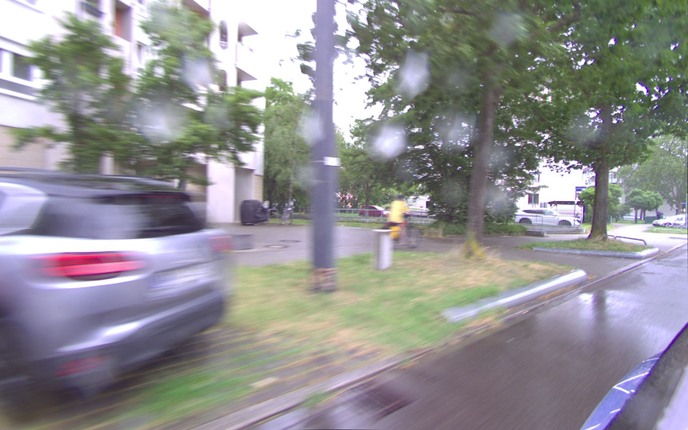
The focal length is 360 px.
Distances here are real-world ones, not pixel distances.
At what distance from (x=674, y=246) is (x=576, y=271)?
1400 centimetres

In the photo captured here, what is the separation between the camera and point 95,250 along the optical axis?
232 centimetres

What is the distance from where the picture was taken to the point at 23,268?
89.7 inches

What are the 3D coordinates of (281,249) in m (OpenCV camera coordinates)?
(-1.63, 1.05, 9.95)

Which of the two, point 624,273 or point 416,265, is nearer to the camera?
point 416,265

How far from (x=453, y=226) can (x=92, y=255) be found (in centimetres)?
1578

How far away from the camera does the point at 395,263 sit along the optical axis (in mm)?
7441

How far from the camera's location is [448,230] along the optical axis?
16424 millimetres

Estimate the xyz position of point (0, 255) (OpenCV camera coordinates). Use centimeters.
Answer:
(-221, 28, 232)

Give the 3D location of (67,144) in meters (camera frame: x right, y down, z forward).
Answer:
(-8.24, -1.94, 10.77)

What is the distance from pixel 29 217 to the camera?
250 centimetres

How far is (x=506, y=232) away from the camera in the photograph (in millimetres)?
19706

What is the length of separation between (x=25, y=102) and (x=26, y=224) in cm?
1119

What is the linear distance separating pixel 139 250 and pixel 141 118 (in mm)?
8830

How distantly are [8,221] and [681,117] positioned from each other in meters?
20.6

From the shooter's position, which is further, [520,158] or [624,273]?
[520,158]

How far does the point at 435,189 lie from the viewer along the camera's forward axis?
16300mm

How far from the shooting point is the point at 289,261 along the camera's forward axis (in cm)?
764

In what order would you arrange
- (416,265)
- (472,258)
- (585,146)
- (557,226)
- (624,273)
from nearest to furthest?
(416,265) < (472,258) < (624,273) < (585,146) < (557,226)

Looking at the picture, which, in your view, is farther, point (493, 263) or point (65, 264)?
point (493, 263)

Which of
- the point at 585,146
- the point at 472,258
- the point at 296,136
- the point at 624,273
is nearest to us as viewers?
the point at 472,258

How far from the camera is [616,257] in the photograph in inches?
479

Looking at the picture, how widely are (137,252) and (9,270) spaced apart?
73 centimetres
